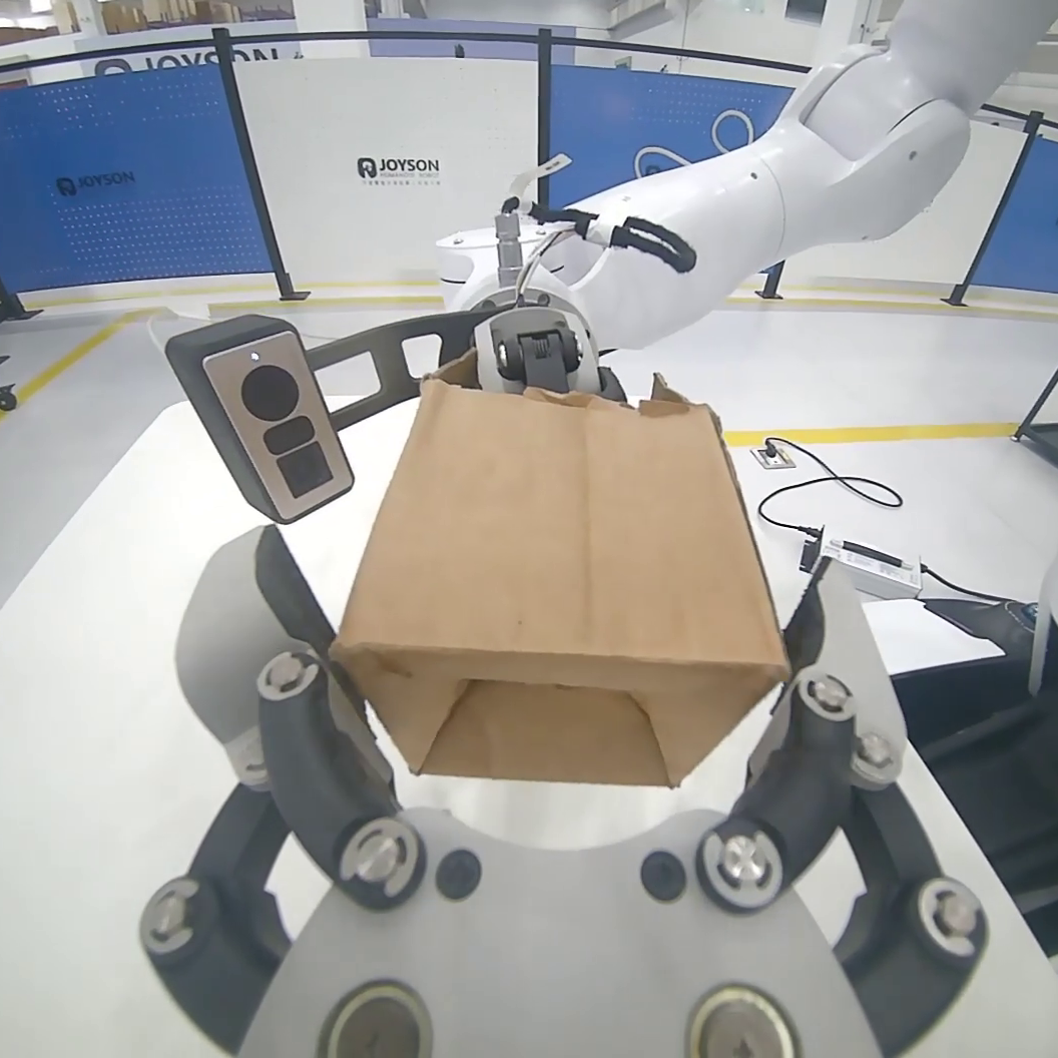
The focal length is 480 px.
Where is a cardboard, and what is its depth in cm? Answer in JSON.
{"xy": [558, 607], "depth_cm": 8.9}
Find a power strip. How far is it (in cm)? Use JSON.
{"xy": [879, 574], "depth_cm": 114.5}
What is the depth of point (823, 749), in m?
0.073
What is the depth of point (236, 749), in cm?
8.0
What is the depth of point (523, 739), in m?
0.120
